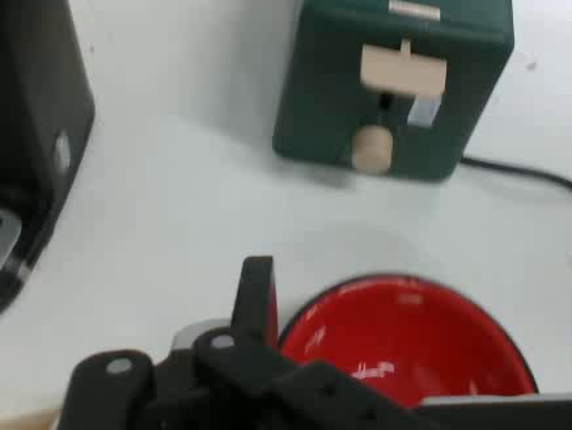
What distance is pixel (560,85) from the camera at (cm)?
64.7 cm
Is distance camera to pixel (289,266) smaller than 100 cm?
yep
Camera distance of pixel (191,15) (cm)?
63.3 cm
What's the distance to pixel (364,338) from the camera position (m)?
0.506 m
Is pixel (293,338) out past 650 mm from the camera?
nope
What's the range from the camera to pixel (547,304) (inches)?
21.5 in
